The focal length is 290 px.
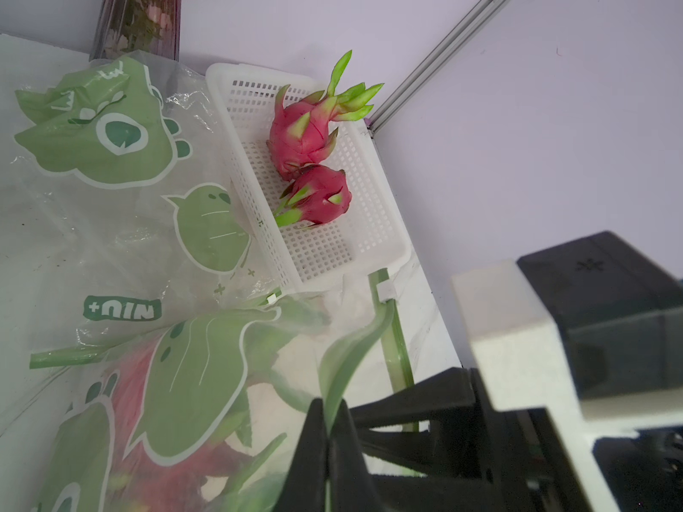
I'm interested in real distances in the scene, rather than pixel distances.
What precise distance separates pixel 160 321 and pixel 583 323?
1.078 feet

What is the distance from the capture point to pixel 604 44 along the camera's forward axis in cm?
49.4

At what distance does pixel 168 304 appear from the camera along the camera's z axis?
0.945 feet

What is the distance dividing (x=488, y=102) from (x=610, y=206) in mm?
297

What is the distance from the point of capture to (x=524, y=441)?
117mm

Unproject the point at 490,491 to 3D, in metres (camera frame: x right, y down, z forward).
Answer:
(0.053, 0.078, 0.105)

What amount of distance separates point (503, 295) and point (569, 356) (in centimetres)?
1.9

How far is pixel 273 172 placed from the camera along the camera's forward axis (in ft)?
1.687

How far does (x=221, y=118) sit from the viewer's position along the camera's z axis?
364mm

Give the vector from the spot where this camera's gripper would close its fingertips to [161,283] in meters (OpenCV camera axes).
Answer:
(-0.178, -0.023, 0.187)

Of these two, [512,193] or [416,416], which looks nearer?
[416,416]

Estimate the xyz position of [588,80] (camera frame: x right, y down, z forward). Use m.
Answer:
(0.430, -0.286, 0.514)

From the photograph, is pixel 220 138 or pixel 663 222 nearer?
pixel 220 138

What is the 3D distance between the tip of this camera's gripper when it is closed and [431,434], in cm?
8.4

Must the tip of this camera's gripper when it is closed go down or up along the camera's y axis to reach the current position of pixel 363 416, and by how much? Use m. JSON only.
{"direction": "down", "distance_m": 0.026}

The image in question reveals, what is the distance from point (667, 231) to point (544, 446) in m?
0.580

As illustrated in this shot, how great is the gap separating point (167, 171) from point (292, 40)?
36.1cm

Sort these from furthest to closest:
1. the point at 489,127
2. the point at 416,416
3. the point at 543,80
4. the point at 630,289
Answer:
the point at 489,127
the point at 543,80
the point at 416,416
the point at 630,289

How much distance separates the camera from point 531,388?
0.254ft

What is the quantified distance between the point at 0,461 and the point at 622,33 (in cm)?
92.6

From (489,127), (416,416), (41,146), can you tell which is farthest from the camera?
(489,127)

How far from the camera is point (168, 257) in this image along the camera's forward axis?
285mm

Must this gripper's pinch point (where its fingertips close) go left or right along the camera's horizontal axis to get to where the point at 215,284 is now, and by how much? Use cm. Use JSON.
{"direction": "left", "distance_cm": 14.1}

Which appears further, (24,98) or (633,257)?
(24,98)

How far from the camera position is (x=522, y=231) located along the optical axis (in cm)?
61.9

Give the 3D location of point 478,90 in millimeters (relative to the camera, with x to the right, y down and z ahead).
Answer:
(299, -340, 637)

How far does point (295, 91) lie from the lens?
0.490m
